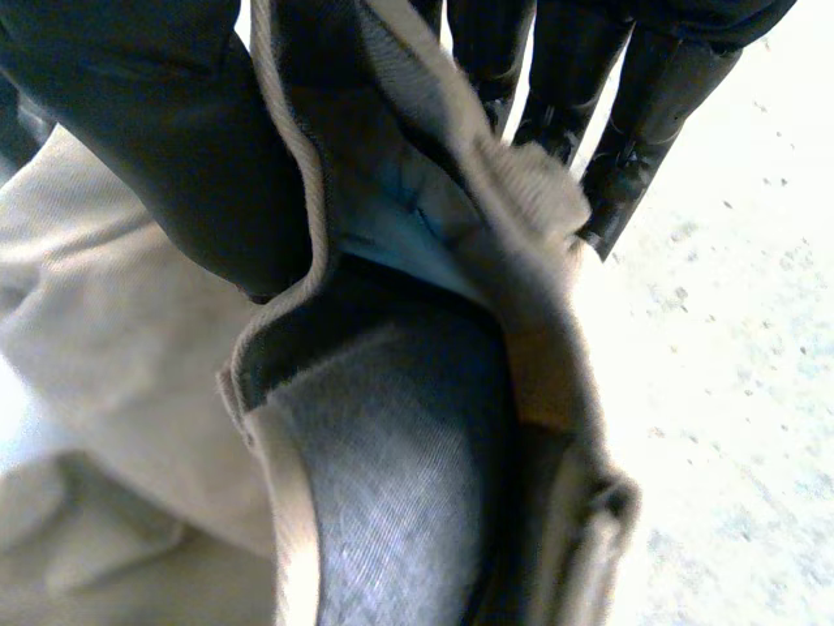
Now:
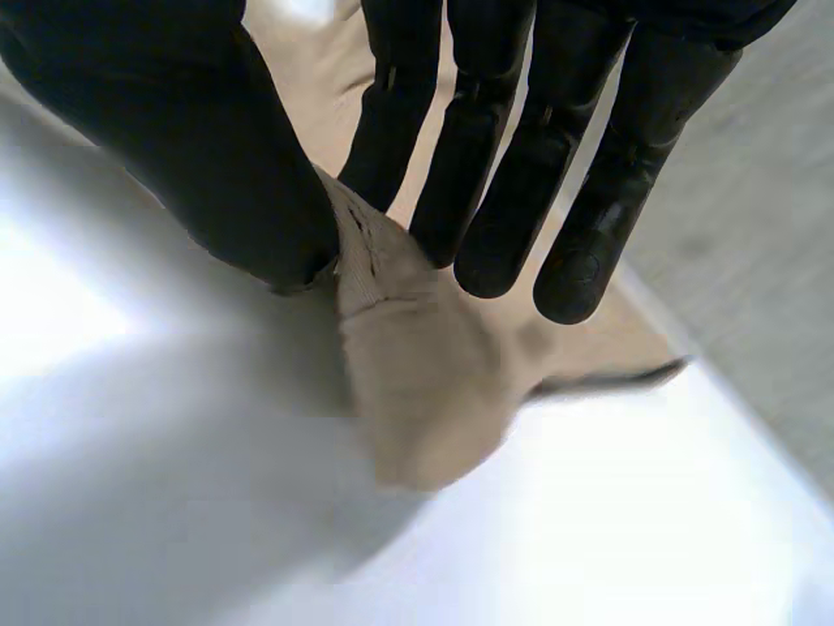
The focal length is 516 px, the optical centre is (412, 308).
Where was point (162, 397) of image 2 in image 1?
out of view
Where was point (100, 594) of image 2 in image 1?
out of view
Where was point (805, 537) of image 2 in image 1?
out of view
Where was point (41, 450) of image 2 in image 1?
out of view
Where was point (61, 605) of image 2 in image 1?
out of view
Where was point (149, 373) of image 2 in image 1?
out of view
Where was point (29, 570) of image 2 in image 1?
out of view
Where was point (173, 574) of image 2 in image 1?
out of view
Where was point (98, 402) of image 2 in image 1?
out of view
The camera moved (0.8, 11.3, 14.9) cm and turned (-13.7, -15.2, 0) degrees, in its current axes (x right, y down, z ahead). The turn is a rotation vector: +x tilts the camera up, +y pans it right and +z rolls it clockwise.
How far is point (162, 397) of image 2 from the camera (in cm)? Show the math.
Match in image 1: out of view, so can't triangulate
Estimated depth ≈ 15.7 cm
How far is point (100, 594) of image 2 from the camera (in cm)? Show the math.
Match in image 1: out of view, so can't triangulate
Estimated depth ≈ 11.9 cm
